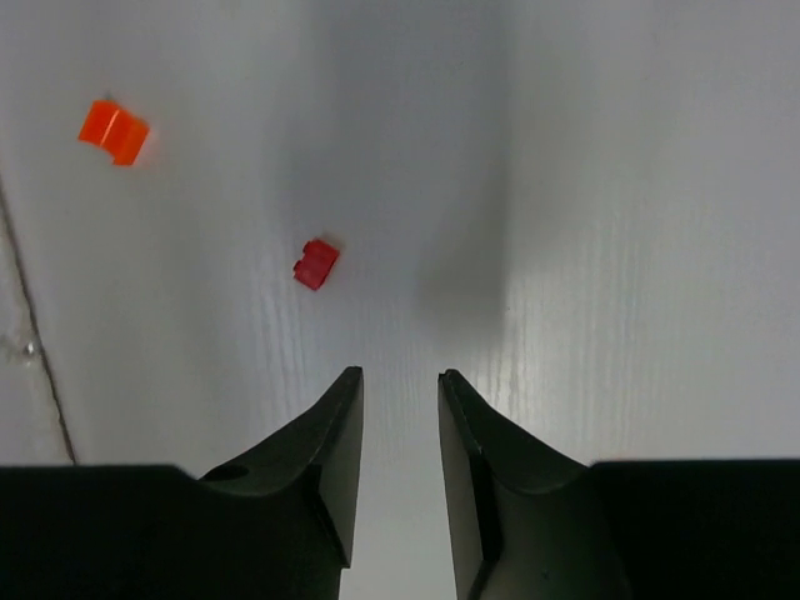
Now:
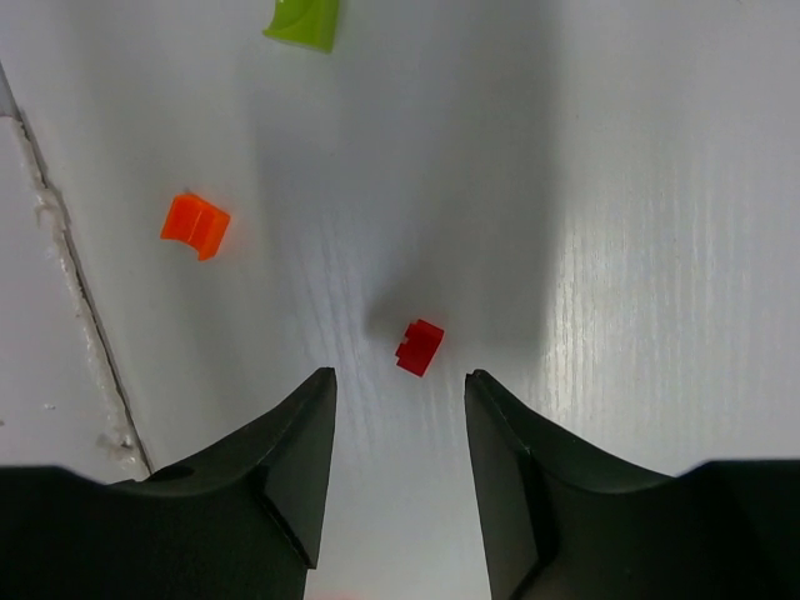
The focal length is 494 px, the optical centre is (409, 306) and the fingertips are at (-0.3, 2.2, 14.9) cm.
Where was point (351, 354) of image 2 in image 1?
[254, 269]
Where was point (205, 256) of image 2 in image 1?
[121, 162]
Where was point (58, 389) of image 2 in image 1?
out of view
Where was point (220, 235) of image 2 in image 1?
[138, 144]
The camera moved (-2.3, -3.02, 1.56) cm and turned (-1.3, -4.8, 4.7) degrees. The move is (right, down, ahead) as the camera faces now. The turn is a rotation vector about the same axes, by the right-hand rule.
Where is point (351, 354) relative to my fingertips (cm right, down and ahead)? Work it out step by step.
In image 1: (254, 269)
Lens distortion: small
Without the rotation = (254, 269) rotated by (1.3, 4.8, -4.7) degrees = (295, 270)
Shift in y = 270 - 354 = -84 px
Pixels from centre = 270 - 306 = -36 px
Depth = (focal length × move down - pixels from centre × move ahead) / shift = (494 × (-3.02) - (-36) × 1.56) / (-84) = (-1491.88 - (-56.16)) / (-84) = -1435.72 / (-84) = 17.1 cm
Right of the camera = (x - centre x) × depth / focal length = (351 - 409) × 17.1 / 494 = -2.0 cm
Down from the camera = (y - centre y) × depth / focal length = (354 - 306) × 17.1 / 494 = 1.7 cm
Offset = (right, down, depth) - fingertips = (-2.0, 1.7, 17.1) - (-0.3, 2.2, 14.9) = (-1.7, -0.5, 2.2) cm
Between the fingers? no
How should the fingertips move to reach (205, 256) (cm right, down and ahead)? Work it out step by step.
In image 1: (121, 162)
Lens distortion: small
Without the rotation = (121, 162) rotated by (1.3, 4.8, -4.7) degrees = (162, 178)
Shift in y = 178 - 256 = -78 px
Pixels from centre = 178 - 306 = -128 px
Depth = (focal length × move down - pixels from centre × move ahead) / shift = (494 × (-3.02) - (-128) × 1.56) / (-78) = (-1491.88 - (-199.68)) / (-78) = -1292.2 / (-78) = 16.6 cm
Right of the camera = (x - centre x) × depth / focal length = (205 - 409) × 16.6 / 494 = -6.9 cm
Down from the camera = (y - centre y) × depth / focal length = (256 - 306) × 16.6 / 494 = -1.7 cm
Offset = (right, down, depth) - fingertips = (-6.9, -1.7, 16.6) - (-0.3, 2.2, 14.9) = (-6.6, -3.9, 1.7) cm
Between the fingers? no
